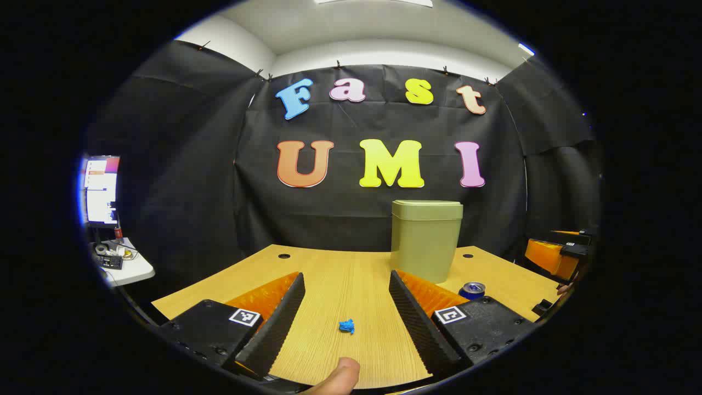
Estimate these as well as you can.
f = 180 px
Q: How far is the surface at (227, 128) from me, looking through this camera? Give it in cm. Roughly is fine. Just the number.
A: 75
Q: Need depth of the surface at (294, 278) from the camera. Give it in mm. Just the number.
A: 131
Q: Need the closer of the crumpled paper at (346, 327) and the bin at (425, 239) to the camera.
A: crumpled paper
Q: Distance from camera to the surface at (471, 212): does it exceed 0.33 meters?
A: yes
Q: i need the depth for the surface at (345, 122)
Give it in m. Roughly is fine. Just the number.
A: 0.90
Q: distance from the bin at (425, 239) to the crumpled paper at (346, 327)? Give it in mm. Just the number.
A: 322
